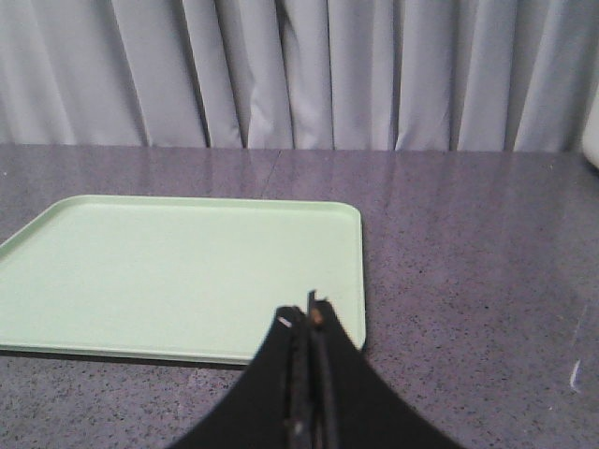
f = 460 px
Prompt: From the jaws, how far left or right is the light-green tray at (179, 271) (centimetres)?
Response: left 11.9 centimetres

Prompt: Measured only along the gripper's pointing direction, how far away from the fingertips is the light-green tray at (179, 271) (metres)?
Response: 0.300 metres

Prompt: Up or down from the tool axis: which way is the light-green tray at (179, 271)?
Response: down

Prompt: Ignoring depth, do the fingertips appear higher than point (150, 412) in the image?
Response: yes

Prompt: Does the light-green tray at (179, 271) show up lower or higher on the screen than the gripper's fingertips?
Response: higher

